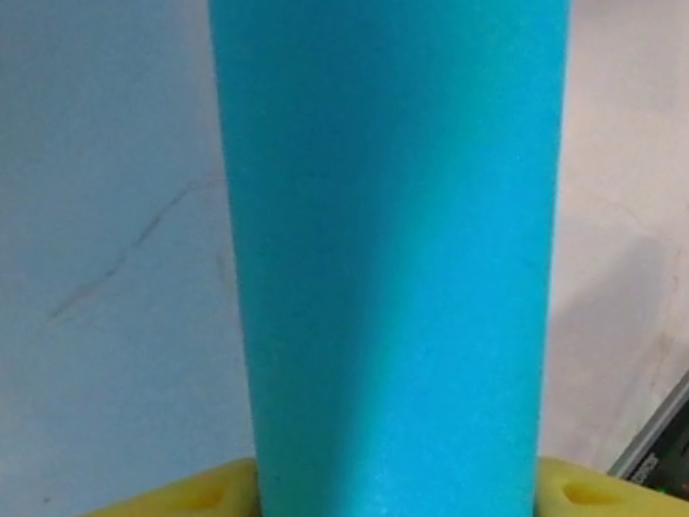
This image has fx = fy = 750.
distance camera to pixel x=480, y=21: 4.9cm.
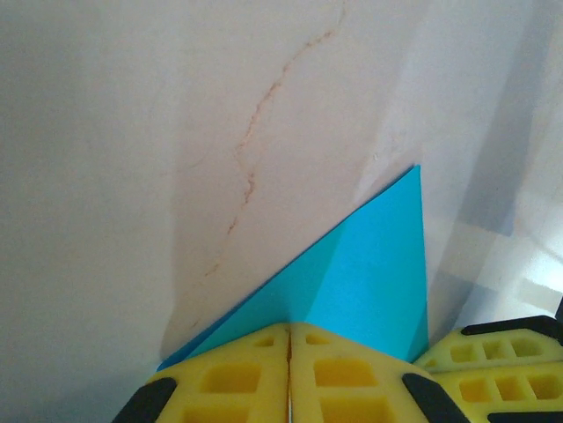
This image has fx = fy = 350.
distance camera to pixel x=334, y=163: 8.8cm.
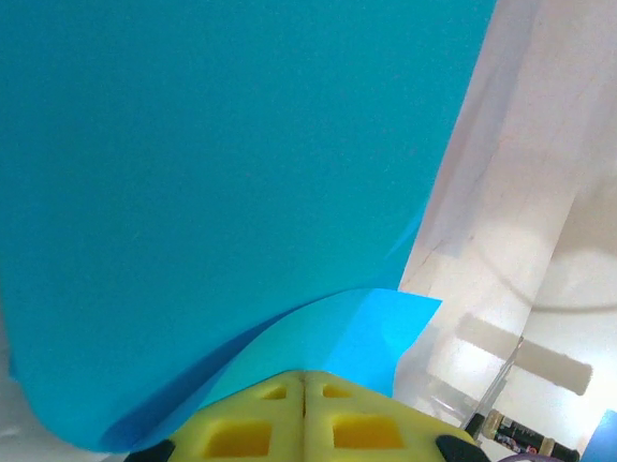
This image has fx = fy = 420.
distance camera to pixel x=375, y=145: 8.4cm.
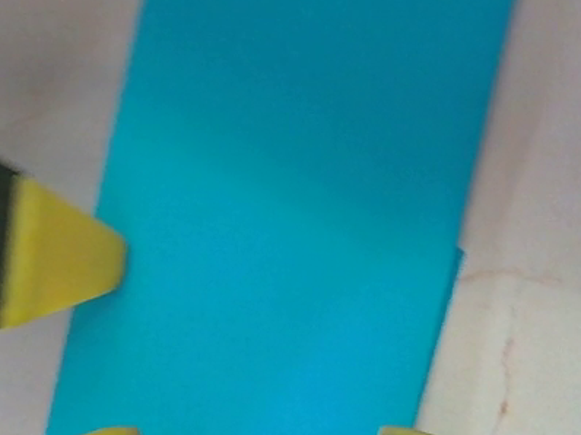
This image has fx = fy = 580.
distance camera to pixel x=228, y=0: 17.3cm.
